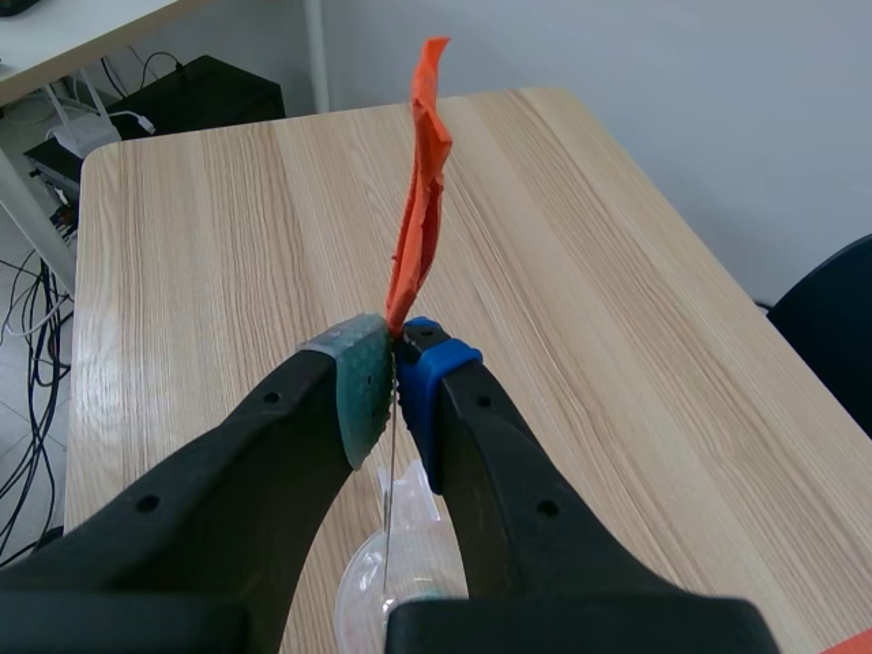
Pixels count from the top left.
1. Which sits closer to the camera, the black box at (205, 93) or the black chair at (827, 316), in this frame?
The black chair.
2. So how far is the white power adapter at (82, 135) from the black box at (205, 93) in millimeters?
263 millimetres.
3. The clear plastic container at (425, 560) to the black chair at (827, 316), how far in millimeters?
490 millimetres.
